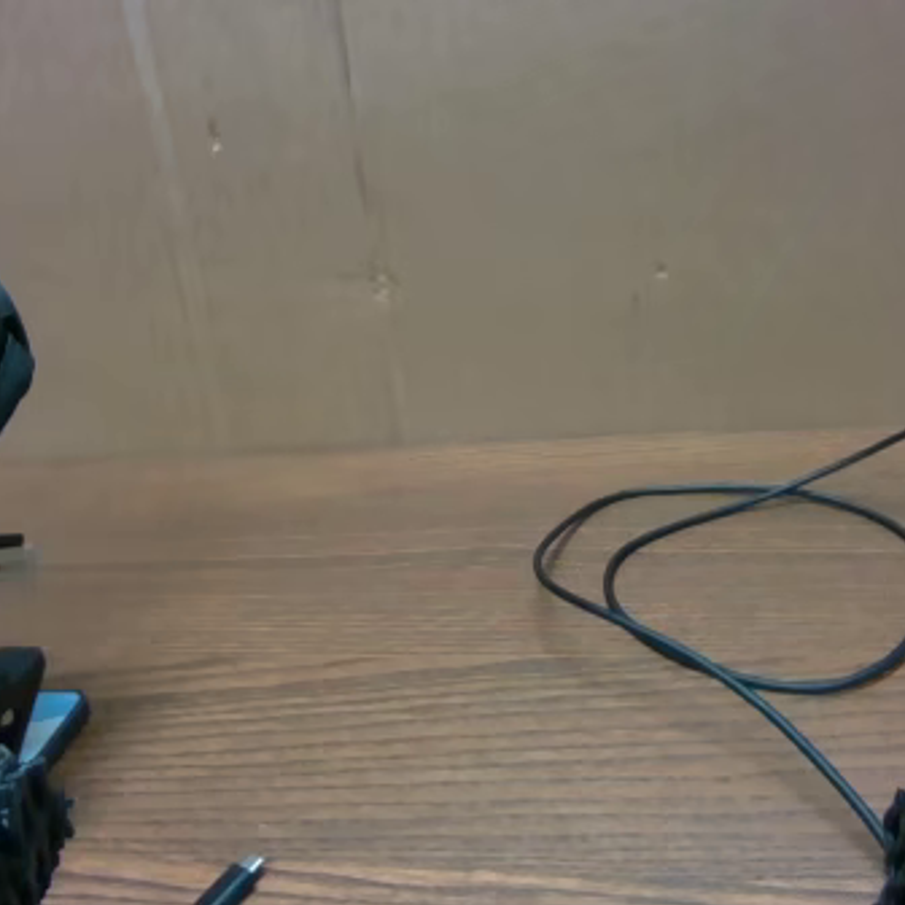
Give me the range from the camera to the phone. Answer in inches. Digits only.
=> 15.2
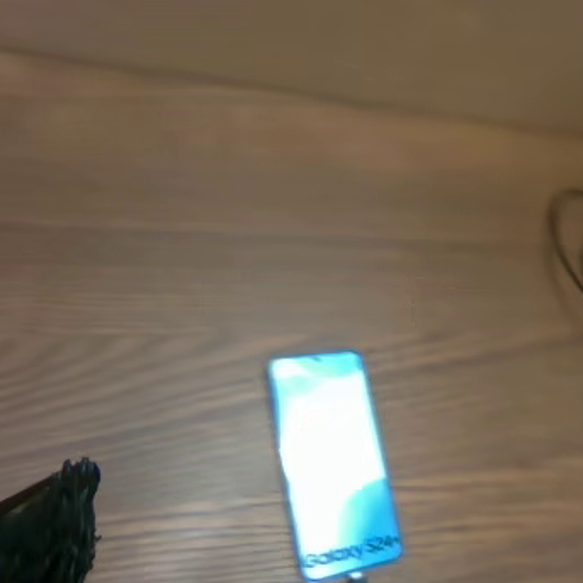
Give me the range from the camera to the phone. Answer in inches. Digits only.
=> 15.5
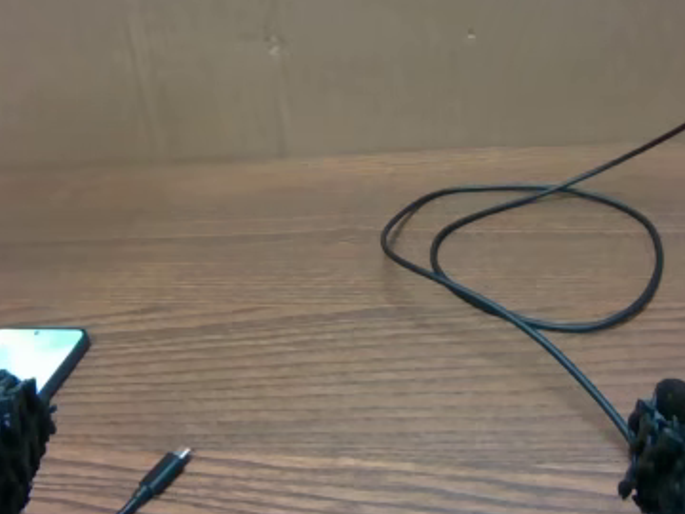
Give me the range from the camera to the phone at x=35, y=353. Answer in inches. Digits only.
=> 15.3
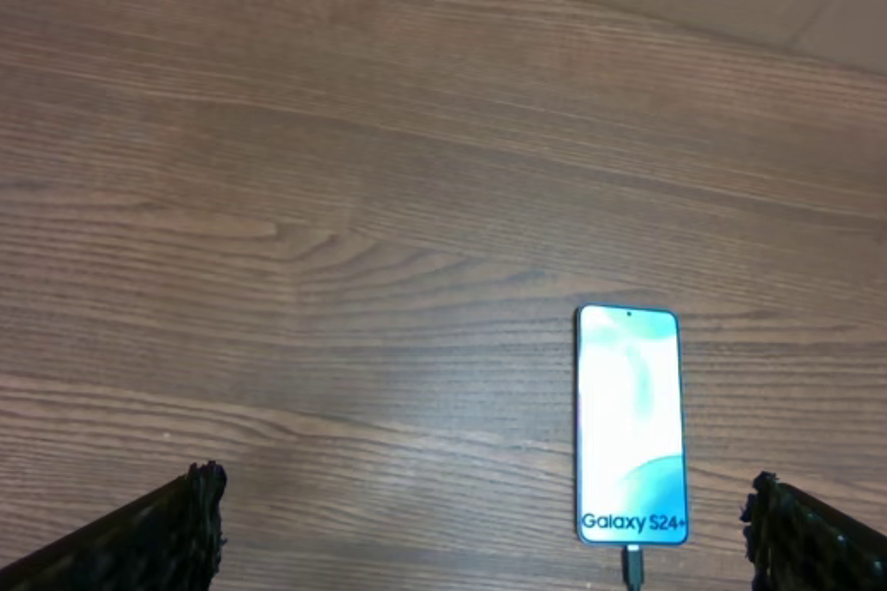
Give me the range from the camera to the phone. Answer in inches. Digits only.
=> 14.5
